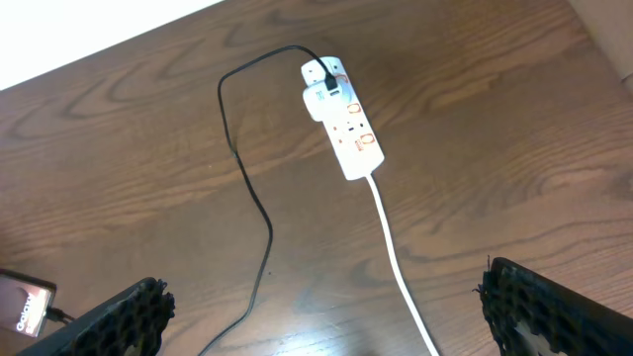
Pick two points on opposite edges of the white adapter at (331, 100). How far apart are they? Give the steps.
Real span ~ 20.9 cm
Endpoints: (312, 60), (366, 175)
Span in the image = sqrt((366 - 312)**2 + (175 - 60)**2) = 127 px
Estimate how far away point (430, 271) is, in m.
0.458
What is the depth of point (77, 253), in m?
0.531
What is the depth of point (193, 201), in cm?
52.6
